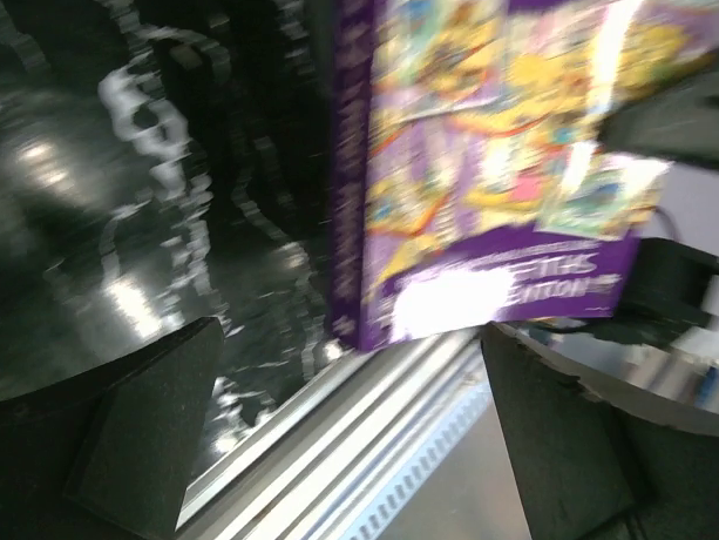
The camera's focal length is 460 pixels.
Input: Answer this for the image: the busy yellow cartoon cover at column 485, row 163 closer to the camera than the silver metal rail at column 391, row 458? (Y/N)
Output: Y
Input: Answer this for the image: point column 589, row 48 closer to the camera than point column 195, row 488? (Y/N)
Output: Y
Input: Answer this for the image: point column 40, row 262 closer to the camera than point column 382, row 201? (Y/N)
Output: N
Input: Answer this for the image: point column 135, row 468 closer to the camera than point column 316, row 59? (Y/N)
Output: Y
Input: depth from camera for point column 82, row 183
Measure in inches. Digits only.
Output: 7.6
